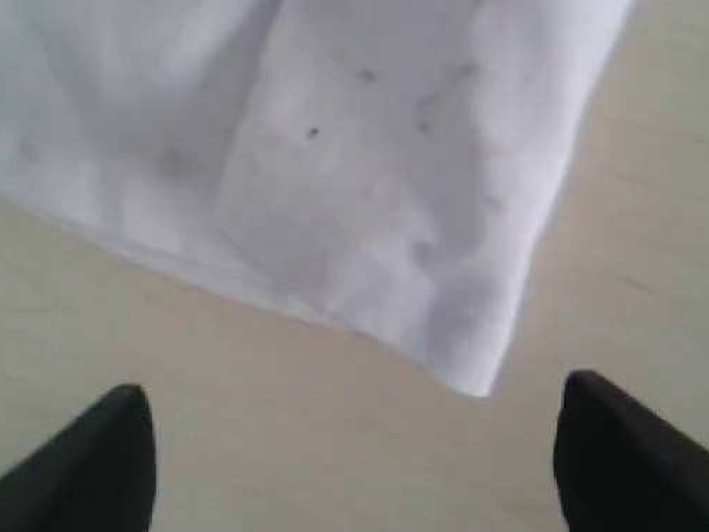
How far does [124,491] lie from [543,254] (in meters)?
0.10

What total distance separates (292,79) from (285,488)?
12.3cm

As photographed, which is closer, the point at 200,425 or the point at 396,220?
the point at 396,220

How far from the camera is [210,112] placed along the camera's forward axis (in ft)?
0.58

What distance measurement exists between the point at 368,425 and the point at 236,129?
8.9cm

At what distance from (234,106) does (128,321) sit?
7.6 centimetres

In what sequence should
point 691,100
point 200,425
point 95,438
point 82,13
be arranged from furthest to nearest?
point 200,425, point 82,13, point 691,100, point 95,438

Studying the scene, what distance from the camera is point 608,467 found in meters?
0.10

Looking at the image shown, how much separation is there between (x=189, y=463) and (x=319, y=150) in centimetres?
11.3

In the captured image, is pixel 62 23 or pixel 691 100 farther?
pixel 62 23

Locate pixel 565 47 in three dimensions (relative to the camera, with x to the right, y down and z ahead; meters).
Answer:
(0.044, -0.046, 0.145)

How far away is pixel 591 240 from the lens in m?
0.16

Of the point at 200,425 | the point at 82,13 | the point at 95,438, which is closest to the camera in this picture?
the point at 95,438

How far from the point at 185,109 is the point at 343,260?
5.6 centimetres

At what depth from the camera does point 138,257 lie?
0.20m

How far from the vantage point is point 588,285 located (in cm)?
16.4

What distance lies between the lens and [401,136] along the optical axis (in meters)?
0.16

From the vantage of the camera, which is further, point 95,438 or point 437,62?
point 437,62

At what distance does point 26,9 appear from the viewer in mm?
181

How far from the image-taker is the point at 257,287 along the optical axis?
19.1cm

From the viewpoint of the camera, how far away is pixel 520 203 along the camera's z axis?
16.0 centimetres

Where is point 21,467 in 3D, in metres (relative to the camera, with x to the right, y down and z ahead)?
(-0.043, 0.026, 0.091)

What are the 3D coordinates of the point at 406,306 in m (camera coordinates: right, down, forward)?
(0.013, 0.010, 0.178)
